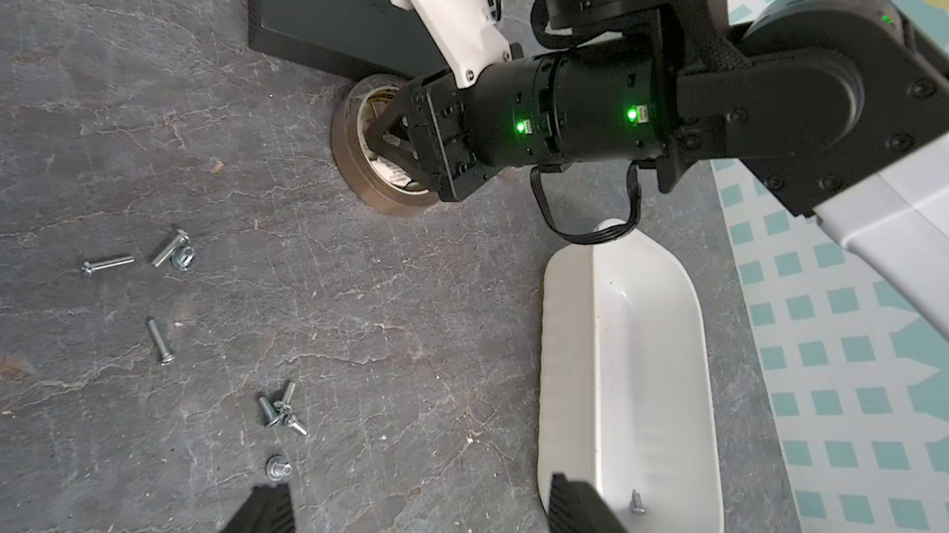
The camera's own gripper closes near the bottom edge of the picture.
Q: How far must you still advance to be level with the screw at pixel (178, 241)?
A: 176 millimetres
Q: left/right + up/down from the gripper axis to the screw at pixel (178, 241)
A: left by 127 millimetres, then down by 35 millimetres
